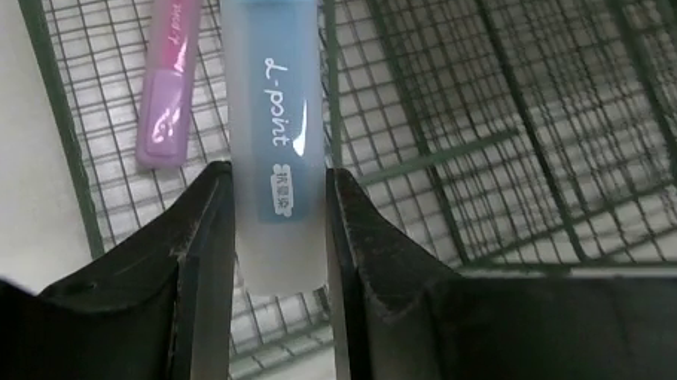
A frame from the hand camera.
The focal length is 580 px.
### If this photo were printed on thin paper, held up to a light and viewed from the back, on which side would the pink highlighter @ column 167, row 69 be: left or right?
right

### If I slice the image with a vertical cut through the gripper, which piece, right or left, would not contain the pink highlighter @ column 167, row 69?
right

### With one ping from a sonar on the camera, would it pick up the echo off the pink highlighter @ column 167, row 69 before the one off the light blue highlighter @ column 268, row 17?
no

